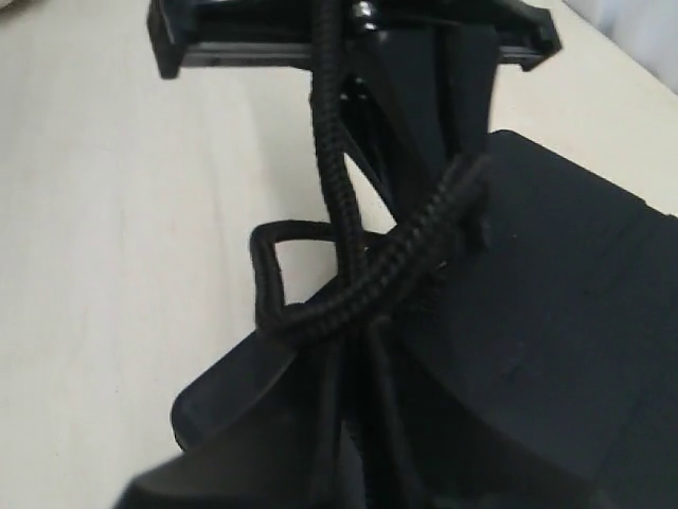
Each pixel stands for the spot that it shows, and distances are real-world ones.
I'm wondering how far the spot at (63, 406) is from the spot at (413, 389). Reply in plain English.
=> It's about 267 mm.
I'm wondering how far the spot at (325, 282) is from the spot at (19, 90). Reply in plain English.
=> It's about 348 mm.
I'm wondering how far the spot at (576, 172) is from the spot at (398, 123). Reply in plain English.
=> It's about 205 mm.
Which of the spot at (413, 389) and the spot at (63, 406) is at the front, depth-wise? Reply in plain English.
=> It looks like the spot at (413, 389) is nearer.
Please tell me the depth of the spot at (398, 123) as seen from the camera. Reply in plain English.
=> It's roughly 152 mm from the lens.
How much distance separates the camera from the spot at (576, 172)? Reply in plain English.
=> I'd estimate 314 mm.
Range to the spot at (19, 90)? Reply in plain English.
=> I'd say 474 mm.
